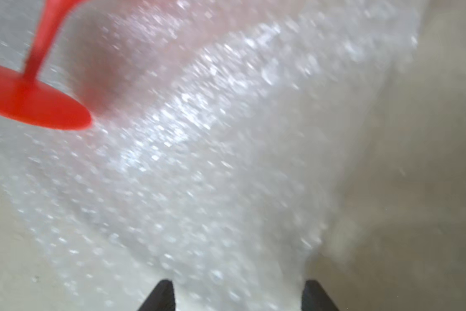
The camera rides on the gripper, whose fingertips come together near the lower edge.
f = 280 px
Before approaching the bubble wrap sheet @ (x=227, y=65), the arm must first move 1 cm left and 5 cm up.
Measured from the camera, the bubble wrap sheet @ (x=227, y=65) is 14 cm away.
